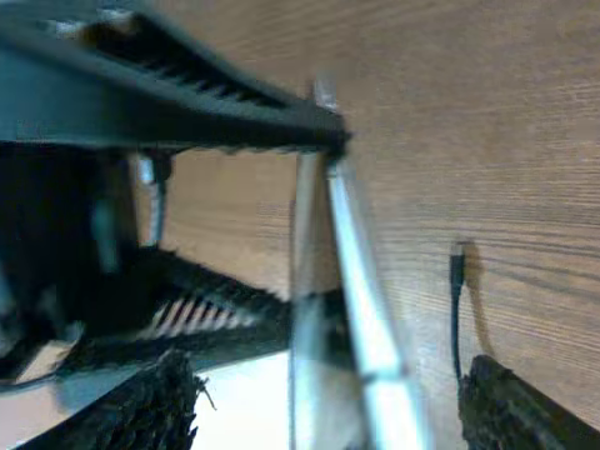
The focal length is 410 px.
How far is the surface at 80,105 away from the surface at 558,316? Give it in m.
~0.24 m
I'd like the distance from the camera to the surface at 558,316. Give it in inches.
~8 in
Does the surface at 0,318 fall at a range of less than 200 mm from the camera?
yes
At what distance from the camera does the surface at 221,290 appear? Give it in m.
~0.16 m
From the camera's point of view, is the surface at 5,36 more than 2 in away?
yes
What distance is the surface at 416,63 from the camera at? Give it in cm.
~27 cm
